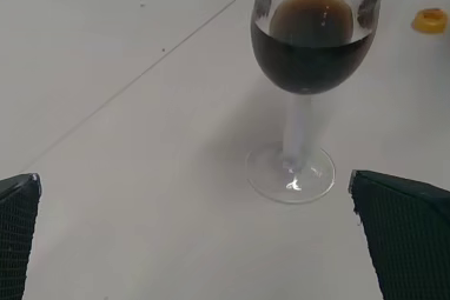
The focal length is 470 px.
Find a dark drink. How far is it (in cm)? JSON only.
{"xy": [308, 53], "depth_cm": 25.3}
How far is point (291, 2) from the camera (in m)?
0.245
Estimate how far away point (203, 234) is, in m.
0.325
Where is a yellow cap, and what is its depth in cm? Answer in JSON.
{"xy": [431, 20], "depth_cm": 46.5}
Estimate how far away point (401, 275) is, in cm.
8.4
